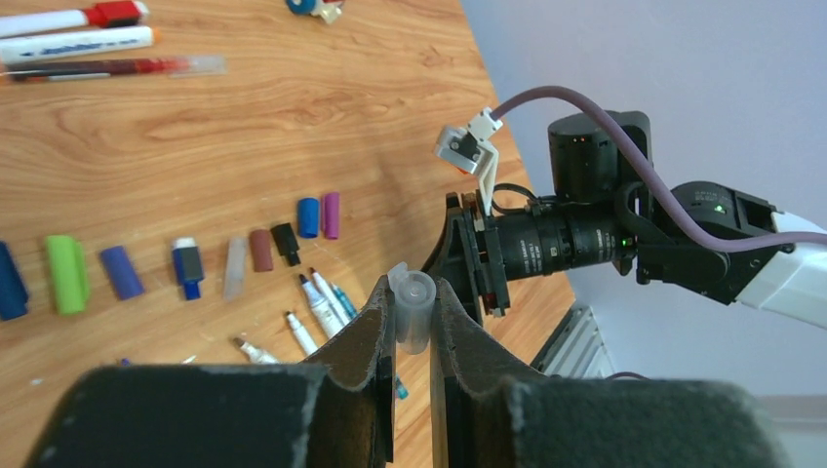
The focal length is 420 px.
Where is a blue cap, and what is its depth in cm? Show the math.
Pixel: (116, 262)
Edge pixels: (110, 249), (133, 296)
Size in pixels = sqrt((133 - 110)**2 + (296 - 249)**2) = 52 px
Physical size ~ 3.0 cm
Depth = focal length * physical size / size in pixels = 420 * 3.0 / 52 = 24.2 cm
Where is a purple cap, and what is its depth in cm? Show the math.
Pixel: (332, 199)
Edge pixels: (331, 193), (331, 238)
Size in pixels = 238 - 193 = 45 px
Physical size ~ 4.0 cm
Depth = focal length * physical size / size in pixels = 420 * 4.0 / 45 = 37.3 cm
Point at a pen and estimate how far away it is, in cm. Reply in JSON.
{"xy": [181, 65], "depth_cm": 29.7}
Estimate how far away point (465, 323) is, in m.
0.101
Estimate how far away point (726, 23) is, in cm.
55.8
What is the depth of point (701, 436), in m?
0.032
